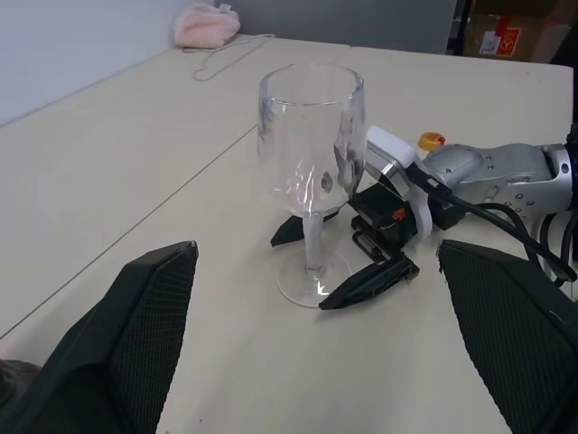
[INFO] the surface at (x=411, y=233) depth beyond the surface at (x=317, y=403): 0.070 metres
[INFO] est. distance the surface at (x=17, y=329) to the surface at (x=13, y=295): 0.041 metres
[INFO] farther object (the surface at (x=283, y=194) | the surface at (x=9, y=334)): the surface at (x=9, y=334)
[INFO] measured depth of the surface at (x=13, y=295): 0.313 metres
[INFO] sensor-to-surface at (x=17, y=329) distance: 0.287 metres
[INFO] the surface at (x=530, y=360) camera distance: 0.067 metres
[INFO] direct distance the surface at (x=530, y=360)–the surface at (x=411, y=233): 0.244 metres
